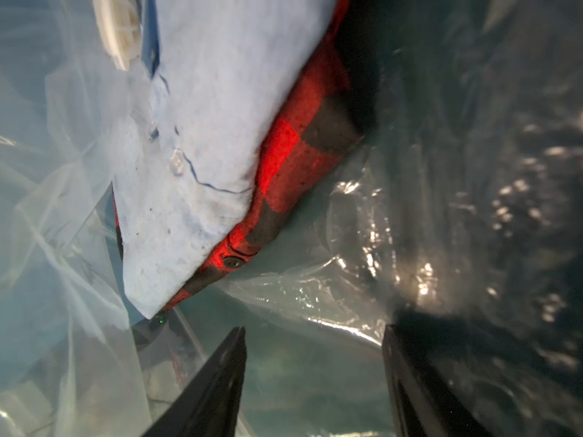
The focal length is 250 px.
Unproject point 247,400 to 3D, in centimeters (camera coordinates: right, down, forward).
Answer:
(-3.3, 12.9, 19.4)

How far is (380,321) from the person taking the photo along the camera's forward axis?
95 mm

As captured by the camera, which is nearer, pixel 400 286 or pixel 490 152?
pixel 490 152

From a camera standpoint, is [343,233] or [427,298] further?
[343,233]

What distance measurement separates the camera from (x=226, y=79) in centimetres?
7.2

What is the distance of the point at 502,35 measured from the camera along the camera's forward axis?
0.177 feet

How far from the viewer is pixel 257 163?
0.289 feet

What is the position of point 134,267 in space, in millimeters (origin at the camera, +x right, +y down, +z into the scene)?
(-114, 33, 189)

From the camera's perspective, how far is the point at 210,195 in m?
0.10

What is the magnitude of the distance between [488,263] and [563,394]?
0.03 m

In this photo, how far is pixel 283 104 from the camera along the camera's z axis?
71mm

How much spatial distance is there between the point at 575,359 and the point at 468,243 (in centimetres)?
3.2

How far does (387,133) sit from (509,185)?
0.120 ft

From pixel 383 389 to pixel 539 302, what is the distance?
6.5 cm

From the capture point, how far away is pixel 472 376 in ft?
0.24

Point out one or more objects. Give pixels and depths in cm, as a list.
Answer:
- red checked shirt (292,152): 7.9 cm

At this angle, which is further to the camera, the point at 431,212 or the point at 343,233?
the point at 343,233

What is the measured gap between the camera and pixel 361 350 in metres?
0.10
